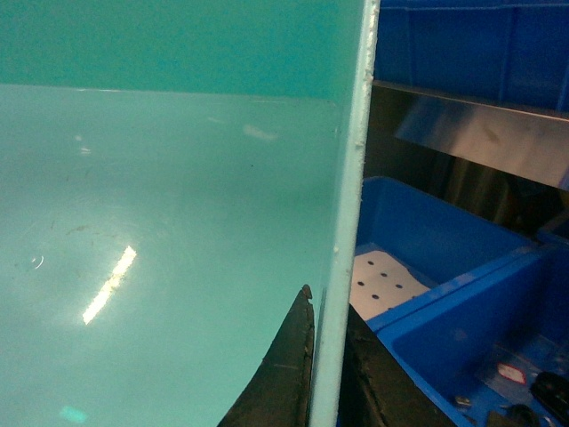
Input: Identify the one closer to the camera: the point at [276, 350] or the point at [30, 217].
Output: the point at [276, 350]
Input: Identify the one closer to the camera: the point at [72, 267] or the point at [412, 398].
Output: the point at [412, 398]
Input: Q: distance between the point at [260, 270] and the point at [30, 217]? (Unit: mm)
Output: 124 millimeters
